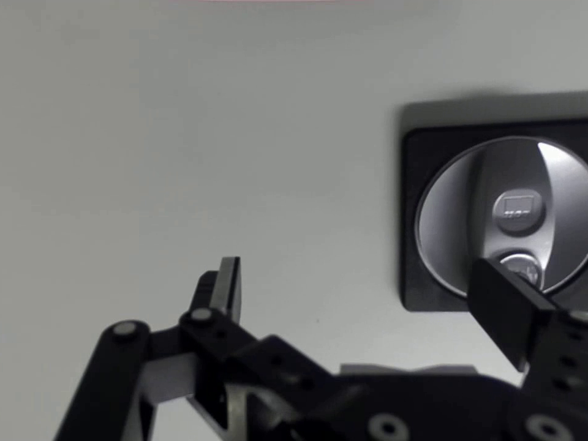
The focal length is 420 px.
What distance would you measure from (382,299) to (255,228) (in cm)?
6.7

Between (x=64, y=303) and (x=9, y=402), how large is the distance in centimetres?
8.1

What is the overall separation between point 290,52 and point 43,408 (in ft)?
0.775

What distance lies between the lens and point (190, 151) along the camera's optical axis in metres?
0.184

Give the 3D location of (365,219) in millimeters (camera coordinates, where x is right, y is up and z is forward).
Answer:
(31, 0, 186)

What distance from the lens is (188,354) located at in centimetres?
10.6

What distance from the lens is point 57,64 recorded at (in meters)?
0.176

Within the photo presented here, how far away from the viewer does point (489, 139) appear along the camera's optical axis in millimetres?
169

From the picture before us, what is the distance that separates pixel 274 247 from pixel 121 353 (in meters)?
0.103

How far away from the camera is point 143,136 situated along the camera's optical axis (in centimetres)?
18.4

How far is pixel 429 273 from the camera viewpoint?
184mm

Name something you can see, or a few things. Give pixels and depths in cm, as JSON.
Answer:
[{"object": "cabinet handle", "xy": [519, 211], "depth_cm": 17.0}, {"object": "pale grey door", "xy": [282, 153], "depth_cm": 18.1}]

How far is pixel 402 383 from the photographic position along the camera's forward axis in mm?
86

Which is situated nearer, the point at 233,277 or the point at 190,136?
the point at 233,277

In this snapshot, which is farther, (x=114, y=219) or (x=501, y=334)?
(x=114, y=219)

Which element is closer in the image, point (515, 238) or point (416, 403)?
point (416, 403)

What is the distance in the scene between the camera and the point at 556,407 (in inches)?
2.98

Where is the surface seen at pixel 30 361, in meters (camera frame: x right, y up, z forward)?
(-0.146, -0.078, 0.224)
